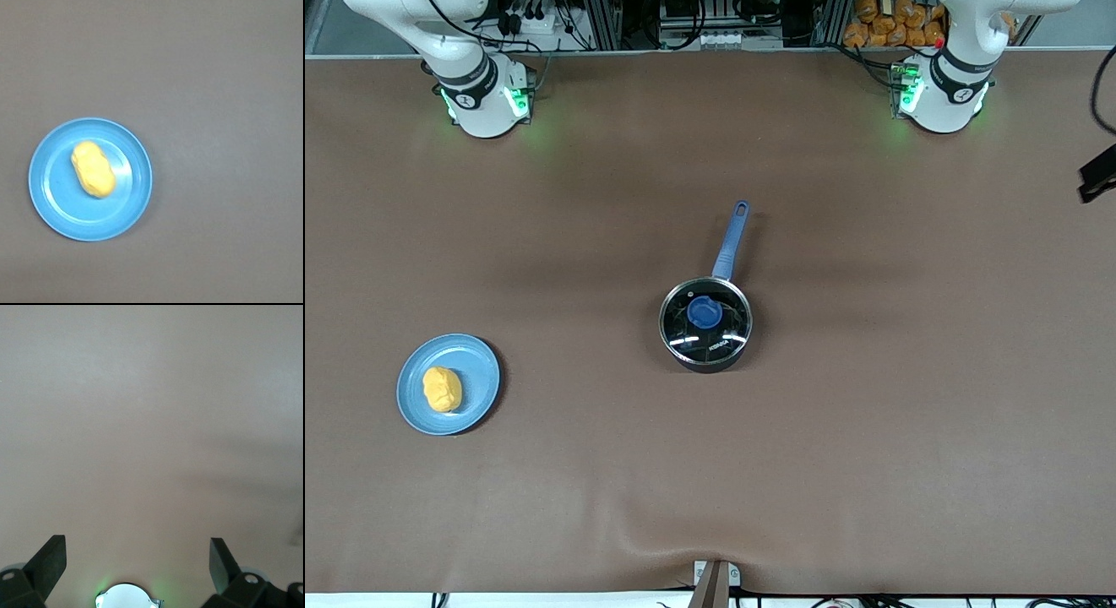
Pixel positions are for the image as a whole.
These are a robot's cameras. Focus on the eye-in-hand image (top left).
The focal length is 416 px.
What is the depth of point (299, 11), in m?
0.687
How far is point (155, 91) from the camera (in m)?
0.688
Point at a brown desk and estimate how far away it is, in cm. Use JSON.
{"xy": [282, 89], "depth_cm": 68.3}
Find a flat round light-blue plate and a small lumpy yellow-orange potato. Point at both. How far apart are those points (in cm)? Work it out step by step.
Flat round light-blue plate: pixel (58, 208), depth ~ 67.5 cm
Small lumpy yellow-orange potato: pixel (93, 168), depth ~ 63.3 cm
Offset in the image plane ~ 8.5 cm
Depth offset = 67.5 - 63.3 = 4.2 cm
Straight-line distance = sqrt(offset in the image plane**2 + depth offset**2) = sqrt(8.5**2 + 4.2**2) = 9.5 cm
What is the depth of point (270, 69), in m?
0.685
